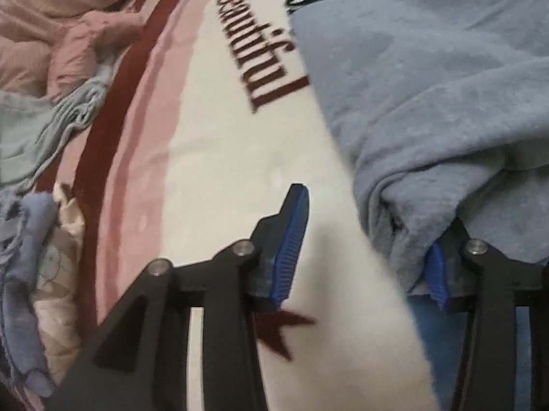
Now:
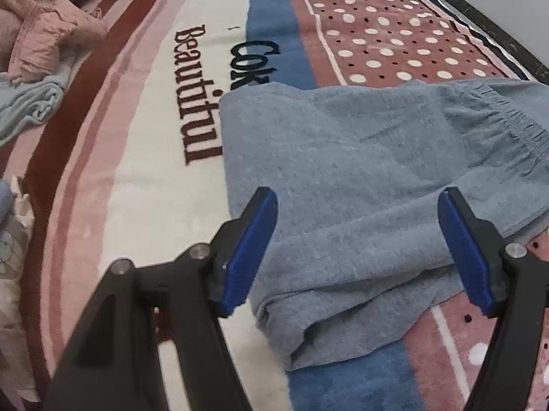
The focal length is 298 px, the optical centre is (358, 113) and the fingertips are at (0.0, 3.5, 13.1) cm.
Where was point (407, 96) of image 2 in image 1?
out of view
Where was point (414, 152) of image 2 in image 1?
[529, 34]
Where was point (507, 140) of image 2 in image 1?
out of view
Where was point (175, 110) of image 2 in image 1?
[231, 62]
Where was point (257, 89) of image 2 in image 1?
[330, 0]
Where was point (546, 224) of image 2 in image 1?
out of view
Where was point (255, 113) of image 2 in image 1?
[335, 14]
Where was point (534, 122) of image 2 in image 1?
out of view
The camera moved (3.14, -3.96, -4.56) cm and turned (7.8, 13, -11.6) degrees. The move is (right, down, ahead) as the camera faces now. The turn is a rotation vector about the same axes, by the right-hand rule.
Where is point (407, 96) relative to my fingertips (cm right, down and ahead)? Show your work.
In image 1: out of view, so can't triangulate
Depth ≈ 28.1 cm
Right of the camera = (x - centre x) · depth / focal length = (407 - 358) · 28.1 / 298 = 4.6 cm
Down from the camera = (y - centre y) · depth / focal length = (96 - 113) · 28.1 / 298 = -1.6 cm
Offset = (right, down, depth) - fingertips = (4.6, -1.6, 28.1) - (0.0, 3.5, 13.1) = (4.6, -5.1, 15.0) cm
Between the fingers? no
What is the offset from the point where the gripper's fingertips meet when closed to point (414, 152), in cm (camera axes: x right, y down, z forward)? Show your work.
In image 1: (529, 34)
Lens distortion: too large to triangulate
Depth ≈ 24.8 cm
Right of the camera = (x - centre x) · depth / focal length = (414 - 358) · 24.8 / 298 = 4.7 cm
Down from the camera = (y - centre y) · depth / focal length = (152 - 113) · 24.8 / 298 = 3.2 cm
Offset = (right, down, depth) - fingertips = (4.7, 3.2, 24.8) - (0.0, 3.5, 13.1) = (4.7, -0.3, 11.7) cm
Between the fingers? no
